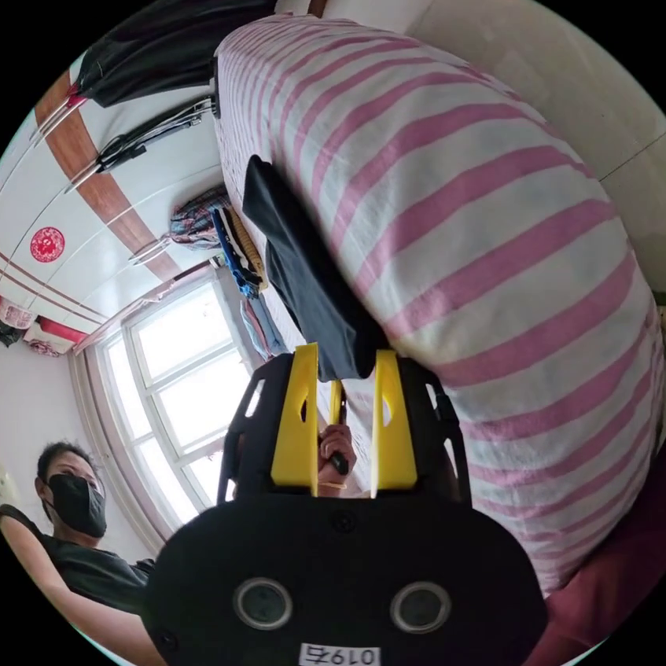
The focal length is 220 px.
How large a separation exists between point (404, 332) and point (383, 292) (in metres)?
0.027

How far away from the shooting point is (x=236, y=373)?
245.6 centimetres

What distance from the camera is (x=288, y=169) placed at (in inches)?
6.76

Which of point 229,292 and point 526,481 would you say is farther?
point 229,292

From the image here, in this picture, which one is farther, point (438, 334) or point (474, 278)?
point (438, 334)

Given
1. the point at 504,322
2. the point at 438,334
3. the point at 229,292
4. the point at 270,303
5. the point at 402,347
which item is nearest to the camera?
the point at 504,322

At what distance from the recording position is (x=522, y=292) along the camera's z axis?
0.065 meters

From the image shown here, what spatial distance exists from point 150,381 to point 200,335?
93.8cm

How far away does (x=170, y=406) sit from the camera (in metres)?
2.272

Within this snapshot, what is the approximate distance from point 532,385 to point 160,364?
323.0 centimetres

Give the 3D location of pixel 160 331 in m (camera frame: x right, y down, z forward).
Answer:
(-2.218, -0.063, 2.339)

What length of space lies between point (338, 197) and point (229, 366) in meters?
2.675

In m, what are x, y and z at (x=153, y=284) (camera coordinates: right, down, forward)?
(-1.854, -0.535, 1.831)

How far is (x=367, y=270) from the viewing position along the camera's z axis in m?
0.137

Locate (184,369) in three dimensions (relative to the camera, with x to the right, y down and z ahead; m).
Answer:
(-1.820, 0.414, 2.326)

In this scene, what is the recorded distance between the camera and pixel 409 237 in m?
0.098

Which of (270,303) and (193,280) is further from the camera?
(193,280)

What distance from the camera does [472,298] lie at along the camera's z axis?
0.084 metres

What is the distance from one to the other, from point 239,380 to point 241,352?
0.418 m

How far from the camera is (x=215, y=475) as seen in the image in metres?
2.074

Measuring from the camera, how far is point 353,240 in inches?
5.38

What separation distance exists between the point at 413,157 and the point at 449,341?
0.090 metres

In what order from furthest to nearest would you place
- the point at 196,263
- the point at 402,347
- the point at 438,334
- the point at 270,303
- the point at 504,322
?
the point at 196,263, the point at 270,303, the point at 402,347, the point at 438,334, the point at 504,322
